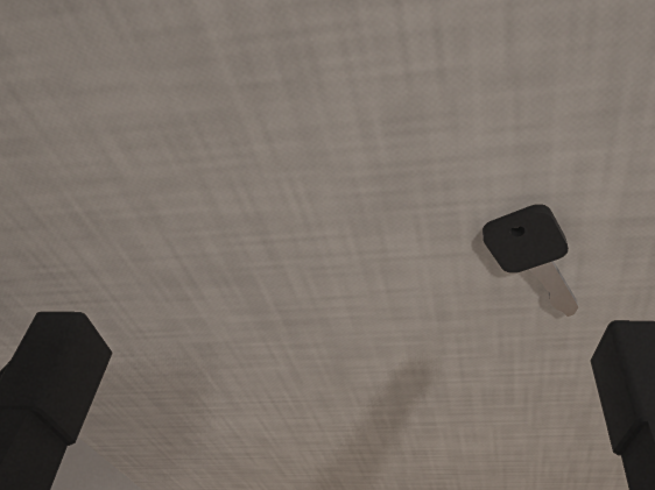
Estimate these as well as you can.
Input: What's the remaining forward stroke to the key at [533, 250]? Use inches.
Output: 1.8
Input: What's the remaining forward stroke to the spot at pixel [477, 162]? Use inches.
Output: 2.0
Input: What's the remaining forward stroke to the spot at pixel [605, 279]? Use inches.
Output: 1.9
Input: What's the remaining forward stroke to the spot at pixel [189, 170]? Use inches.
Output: 2.1
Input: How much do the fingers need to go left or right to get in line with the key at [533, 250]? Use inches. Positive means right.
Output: +1.8
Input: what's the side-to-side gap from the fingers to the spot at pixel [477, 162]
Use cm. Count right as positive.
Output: +2.9
